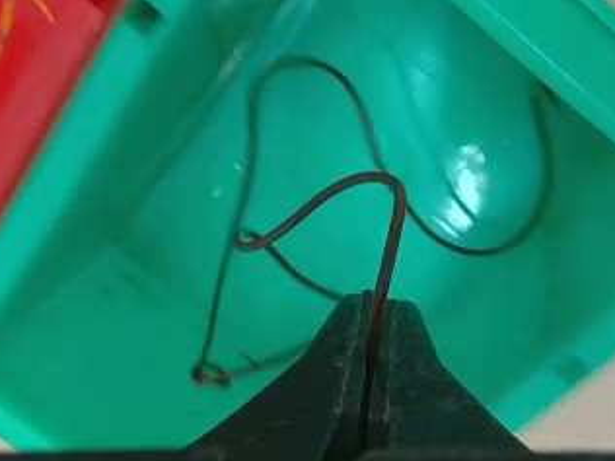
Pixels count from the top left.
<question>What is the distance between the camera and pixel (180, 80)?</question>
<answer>18.3 centimetres</answer>
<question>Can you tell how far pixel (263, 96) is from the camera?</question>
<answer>23.2 centimetres</answer>
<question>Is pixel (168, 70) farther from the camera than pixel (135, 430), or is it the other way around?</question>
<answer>pixel (135, 430)</answer>
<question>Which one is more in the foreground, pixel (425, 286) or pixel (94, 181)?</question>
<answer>pixel (94, 181)</answer>
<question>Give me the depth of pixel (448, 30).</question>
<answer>20.8 centimetres</answer>
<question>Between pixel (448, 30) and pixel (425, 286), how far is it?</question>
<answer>8.1 centimetres</answer>
